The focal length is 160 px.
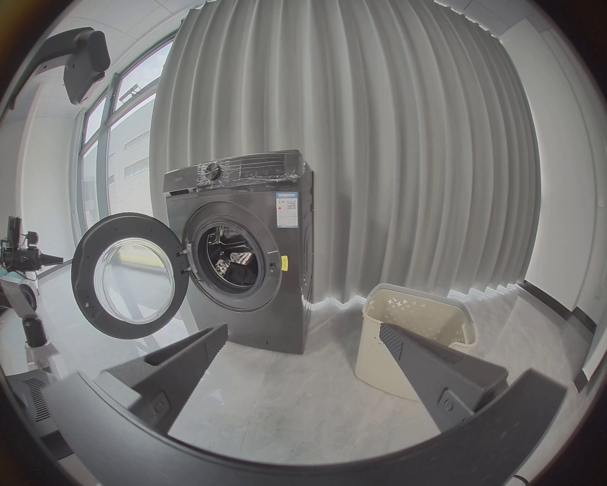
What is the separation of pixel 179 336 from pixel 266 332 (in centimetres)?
56.9

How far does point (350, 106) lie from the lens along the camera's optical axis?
0.705 meters

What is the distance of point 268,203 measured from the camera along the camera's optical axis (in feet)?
1.642

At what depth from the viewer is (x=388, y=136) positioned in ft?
2.447

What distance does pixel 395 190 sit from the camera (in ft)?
2.665

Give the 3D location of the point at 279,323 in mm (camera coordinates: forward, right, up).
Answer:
(626, -96, -331)

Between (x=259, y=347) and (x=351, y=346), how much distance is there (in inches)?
17.83

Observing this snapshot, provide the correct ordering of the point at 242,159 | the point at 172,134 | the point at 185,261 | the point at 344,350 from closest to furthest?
1. the point at 242,159
2. the point at 185,261
3. the point at 344,350
4. the point at 172,134

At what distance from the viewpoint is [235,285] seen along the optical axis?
0.698 meters

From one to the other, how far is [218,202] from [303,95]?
801 millimetres

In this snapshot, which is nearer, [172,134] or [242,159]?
[242,159]

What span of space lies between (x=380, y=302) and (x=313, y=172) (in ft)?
2.345

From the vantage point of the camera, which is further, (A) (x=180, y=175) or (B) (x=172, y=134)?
(B) (x=172, y=134)

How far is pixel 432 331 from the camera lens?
527 mm

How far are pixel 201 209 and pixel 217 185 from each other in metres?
0.122

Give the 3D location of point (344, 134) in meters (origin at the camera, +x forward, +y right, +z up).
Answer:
(0.785, 0.226, 0.592)

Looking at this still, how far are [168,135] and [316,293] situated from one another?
4.986 feet

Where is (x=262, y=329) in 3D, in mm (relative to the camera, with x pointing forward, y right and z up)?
(652, -178, -379)

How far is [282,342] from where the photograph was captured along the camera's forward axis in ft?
2.159

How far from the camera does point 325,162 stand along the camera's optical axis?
0.849 meters

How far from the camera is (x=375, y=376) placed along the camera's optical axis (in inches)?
18.64

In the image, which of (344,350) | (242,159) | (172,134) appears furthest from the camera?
(172,134)

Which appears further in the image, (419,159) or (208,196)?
(419,159)
